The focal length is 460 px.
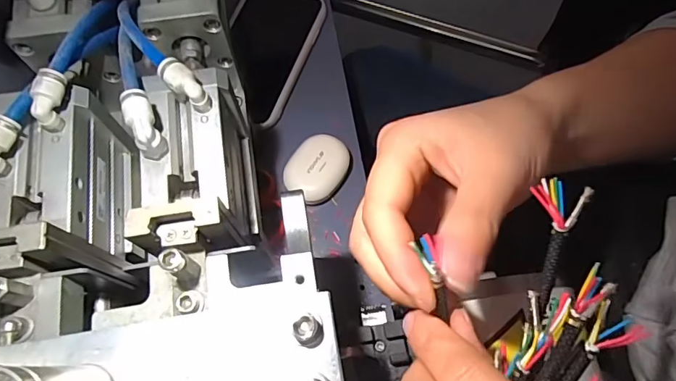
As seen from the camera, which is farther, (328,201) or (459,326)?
(328,201)

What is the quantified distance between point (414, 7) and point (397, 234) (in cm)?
129.2

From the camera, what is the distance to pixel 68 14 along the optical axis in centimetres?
25.8

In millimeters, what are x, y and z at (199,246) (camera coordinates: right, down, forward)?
(-62, 25, 207)

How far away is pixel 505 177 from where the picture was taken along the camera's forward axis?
174 mm

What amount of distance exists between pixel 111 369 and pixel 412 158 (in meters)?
0.130

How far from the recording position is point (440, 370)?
0.480 feet

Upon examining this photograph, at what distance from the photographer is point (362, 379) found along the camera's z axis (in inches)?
8.55

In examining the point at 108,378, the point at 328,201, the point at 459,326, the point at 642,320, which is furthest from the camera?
the point at 328,201

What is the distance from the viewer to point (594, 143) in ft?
0.798

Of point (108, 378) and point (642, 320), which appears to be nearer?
point (108, 378)

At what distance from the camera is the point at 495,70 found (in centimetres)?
89.2

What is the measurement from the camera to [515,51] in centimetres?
87.9

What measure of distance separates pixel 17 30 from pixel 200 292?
0.183 metres

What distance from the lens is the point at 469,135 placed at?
0.192 metres

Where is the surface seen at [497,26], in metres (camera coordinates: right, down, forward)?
(0.440, -0.452, 1.289)

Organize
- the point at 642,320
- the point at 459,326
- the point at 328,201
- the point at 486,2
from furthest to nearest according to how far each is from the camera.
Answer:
the point at 486,2, the point at 328,201, the point at 642,320, the point at 459,326

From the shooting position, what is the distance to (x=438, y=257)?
0.162 meters

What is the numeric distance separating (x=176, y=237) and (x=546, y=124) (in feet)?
0.548

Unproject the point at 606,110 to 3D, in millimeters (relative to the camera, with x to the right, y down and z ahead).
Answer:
(136, -40, 236)

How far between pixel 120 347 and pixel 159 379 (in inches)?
0.65

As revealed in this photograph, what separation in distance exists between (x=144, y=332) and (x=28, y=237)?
0.077 m
